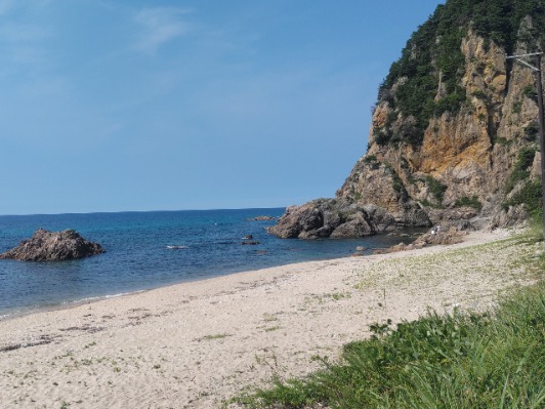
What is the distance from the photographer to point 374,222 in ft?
244

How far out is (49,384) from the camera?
34.4ft

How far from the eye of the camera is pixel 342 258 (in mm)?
39865

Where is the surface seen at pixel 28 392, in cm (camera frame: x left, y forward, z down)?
(497, 1009, 383)

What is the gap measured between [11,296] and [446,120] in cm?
6654

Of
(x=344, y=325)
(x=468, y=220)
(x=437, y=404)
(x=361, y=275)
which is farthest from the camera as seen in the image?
(x=468, y=220)

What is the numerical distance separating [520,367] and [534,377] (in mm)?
129

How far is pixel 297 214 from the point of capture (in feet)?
247

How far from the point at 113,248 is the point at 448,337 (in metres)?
59.0

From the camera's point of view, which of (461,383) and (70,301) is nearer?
(461,383)

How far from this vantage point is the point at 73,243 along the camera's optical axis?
51862mm

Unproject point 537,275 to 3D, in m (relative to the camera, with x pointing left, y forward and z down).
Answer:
(-7.84, 16.26, 2.11)

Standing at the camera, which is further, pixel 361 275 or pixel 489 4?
pixel 489 4

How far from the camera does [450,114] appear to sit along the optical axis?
78.5 m

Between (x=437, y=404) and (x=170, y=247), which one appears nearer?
(x=437, y=404)

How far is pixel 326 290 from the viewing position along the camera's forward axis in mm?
20393

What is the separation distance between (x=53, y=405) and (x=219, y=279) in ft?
73.3

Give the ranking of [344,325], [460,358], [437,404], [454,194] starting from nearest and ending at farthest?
[437,404]
[460,358]
[344,325]
[454,194]

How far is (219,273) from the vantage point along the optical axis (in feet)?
126

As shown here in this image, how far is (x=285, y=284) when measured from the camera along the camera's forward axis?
24707 millimetres

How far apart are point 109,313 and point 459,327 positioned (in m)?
17.3

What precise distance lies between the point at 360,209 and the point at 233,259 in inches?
1281

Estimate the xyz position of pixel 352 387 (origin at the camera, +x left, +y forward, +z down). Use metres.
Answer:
(-0.99, 6.61, 2.30)
